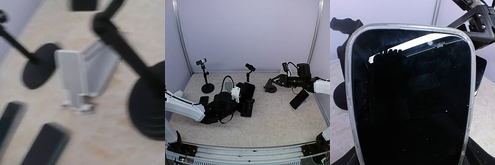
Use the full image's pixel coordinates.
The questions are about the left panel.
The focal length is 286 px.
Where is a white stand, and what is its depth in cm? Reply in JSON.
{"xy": [81, 76], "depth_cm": 42.1}
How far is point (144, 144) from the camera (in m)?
0.350
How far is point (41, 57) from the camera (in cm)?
59.8
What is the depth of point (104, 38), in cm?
27.0
